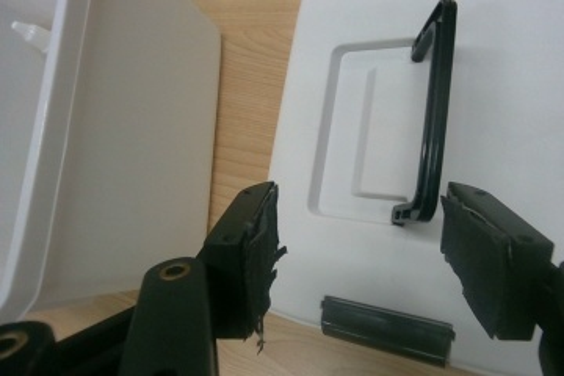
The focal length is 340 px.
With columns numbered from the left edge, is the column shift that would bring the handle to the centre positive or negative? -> negative
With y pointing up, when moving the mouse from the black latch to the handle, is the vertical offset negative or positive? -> positive
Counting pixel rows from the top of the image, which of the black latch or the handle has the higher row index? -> the black latch
